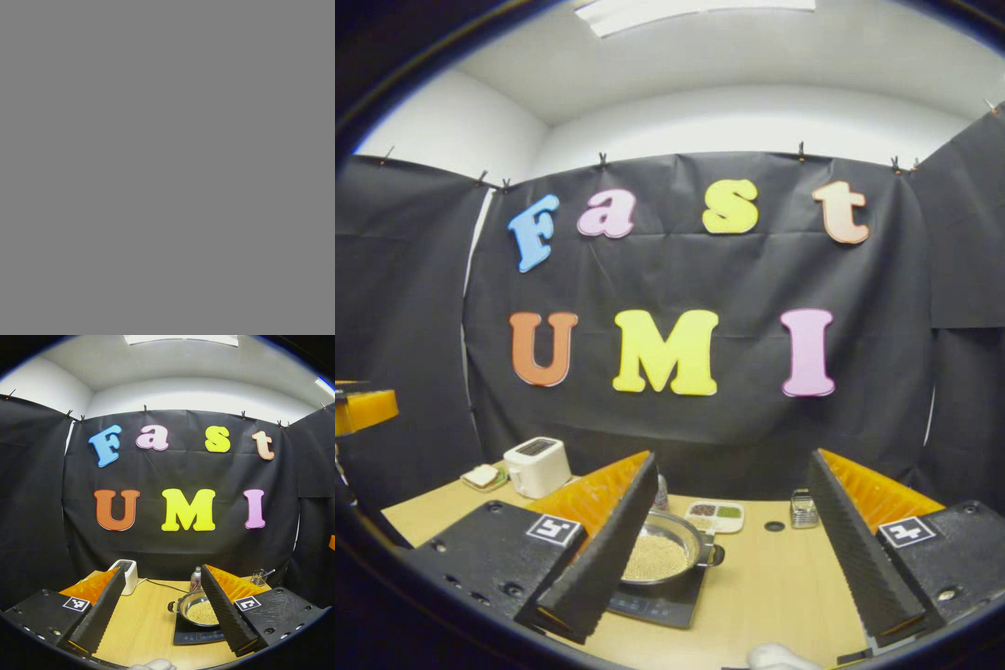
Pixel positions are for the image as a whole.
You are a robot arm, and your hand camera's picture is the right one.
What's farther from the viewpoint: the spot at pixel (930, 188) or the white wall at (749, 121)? the white wall at (749, 121)
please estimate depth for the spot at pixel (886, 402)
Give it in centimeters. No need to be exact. 67 cm
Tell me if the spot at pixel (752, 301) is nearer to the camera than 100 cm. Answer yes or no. yes
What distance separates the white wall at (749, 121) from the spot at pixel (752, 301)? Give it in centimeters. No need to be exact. 102 cm
